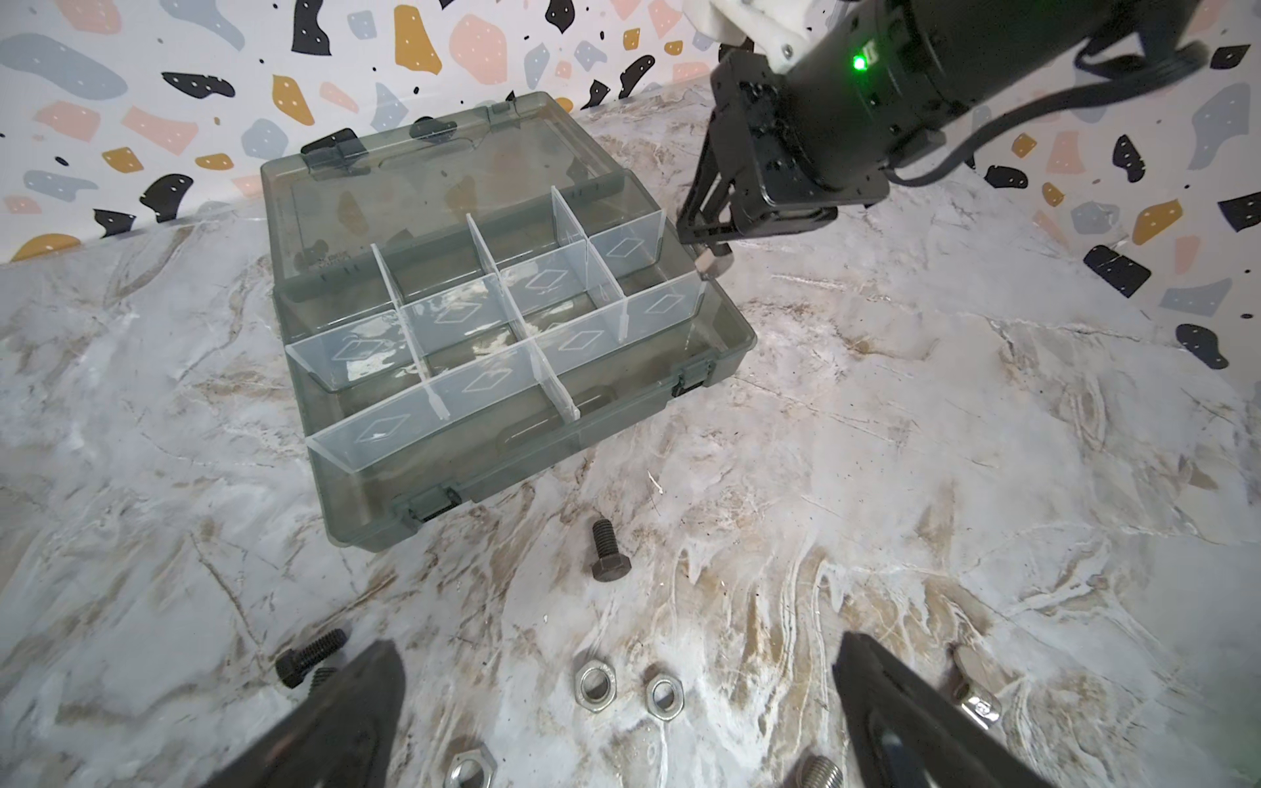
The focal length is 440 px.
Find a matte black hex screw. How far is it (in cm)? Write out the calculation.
Location: (605, 549)
Edge pixels: (591, 528), (616, 579)
Size in the image = √((616 - 591)² + (579 - 528)²) = 57 px
True size ≈ 3.4 cm
Depth = focal length × true size / size in the image = 440 × 3.4 / 57 = 26.2 cm
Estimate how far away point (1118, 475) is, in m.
0.338
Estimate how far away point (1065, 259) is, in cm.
43.7
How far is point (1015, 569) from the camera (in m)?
0.304
